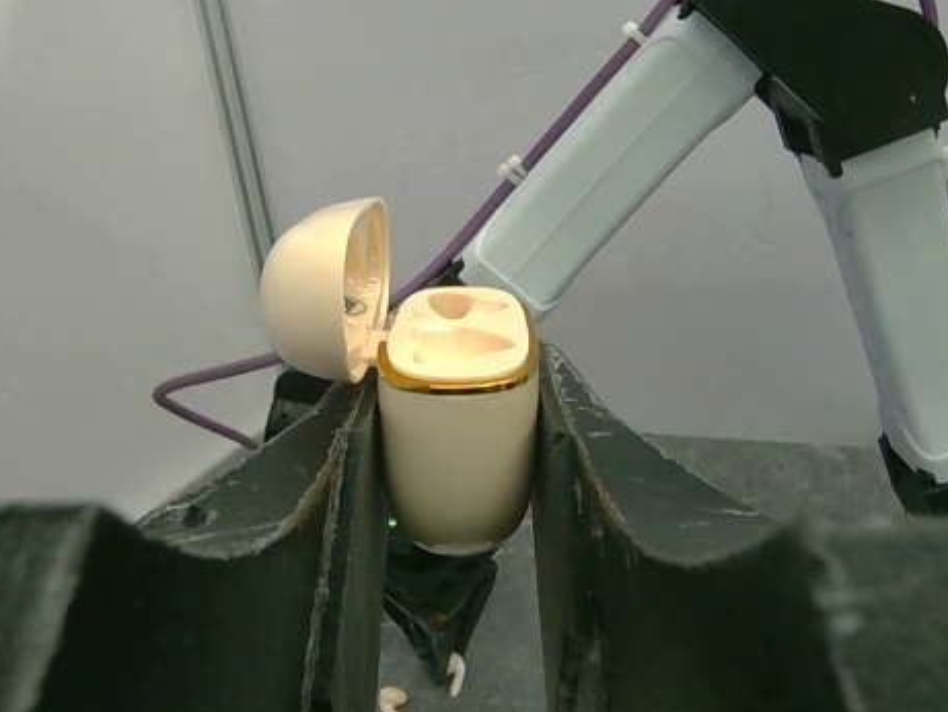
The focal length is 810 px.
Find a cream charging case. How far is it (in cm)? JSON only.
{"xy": [455, 354], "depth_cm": 11.2}
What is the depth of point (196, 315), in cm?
94.7
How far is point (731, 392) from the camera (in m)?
0.837
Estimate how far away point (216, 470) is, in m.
0.933
